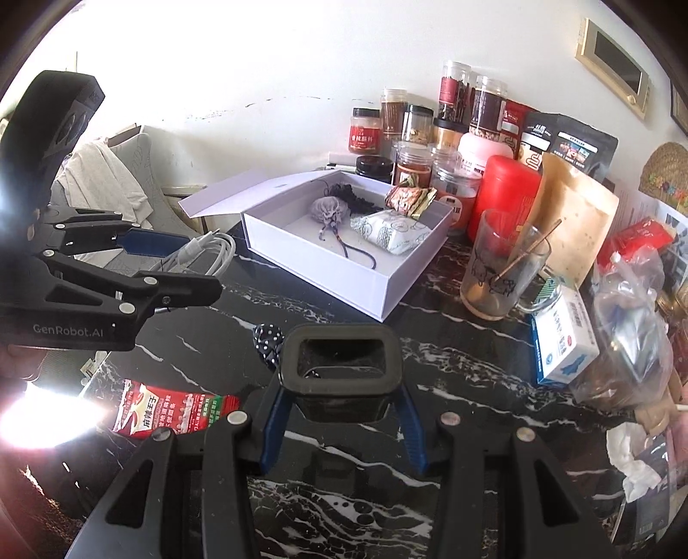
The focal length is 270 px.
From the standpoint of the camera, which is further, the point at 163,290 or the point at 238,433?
the point at 163,290

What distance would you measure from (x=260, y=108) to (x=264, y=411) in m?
0.771

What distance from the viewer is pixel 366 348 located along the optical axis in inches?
3.94

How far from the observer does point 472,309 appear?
0.962ft

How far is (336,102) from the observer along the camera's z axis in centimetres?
51.2

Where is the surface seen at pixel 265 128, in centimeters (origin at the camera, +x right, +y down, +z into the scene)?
(-21.5, -47.3, 61.1)

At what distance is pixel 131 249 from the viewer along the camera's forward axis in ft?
0.452

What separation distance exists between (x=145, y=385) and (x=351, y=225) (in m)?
0.340

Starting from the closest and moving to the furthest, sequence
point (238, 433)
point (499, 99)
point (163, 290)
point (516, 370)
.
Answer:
point (238, 433), point (163, 290), point (516, 370), point (499, 99)

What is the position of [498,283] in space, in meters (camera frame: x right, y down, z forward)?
(0.164, -0.015, 0.242)

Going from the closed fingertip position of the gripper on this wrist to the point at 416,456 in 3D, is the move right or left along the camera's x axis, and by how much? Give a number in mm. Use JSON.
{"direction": "right", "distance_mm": 22}

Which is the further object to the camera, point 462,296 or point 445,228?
point 445,228

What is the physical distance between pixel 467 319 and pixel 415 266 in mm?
89

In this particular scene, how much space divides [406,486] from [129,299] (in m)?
0.219

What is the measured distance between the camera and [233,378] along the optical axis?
228mm

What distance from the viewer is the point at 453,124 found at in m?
0.412

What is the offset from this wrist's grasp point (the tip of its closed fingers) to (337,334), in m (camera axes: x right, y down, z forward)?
(-0.003, -0.022, -0.031)

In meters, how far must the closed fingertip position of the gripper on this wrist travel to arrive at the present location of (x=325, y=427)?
0.102

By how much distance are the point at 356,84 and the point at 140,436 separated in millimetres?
723

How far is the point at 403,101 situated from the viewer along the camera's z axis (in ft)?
1.417

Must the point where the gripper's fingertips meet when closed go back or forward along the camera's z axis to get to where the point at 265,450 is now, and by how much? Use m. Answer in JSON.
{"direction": "back", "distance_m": 0.062}

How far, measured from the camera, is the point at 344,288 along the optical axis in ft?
0.951

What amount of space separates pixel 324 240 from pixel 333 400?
0.317 meters

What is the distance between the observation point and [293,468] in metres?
0.174

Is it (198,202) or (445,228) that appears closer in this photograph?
(445,228)

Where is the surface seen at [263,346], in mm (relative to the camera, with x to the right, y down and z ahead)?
(-73, 46, 236)

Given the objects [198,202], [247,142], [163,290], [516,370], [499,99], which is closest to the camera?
[163,290]
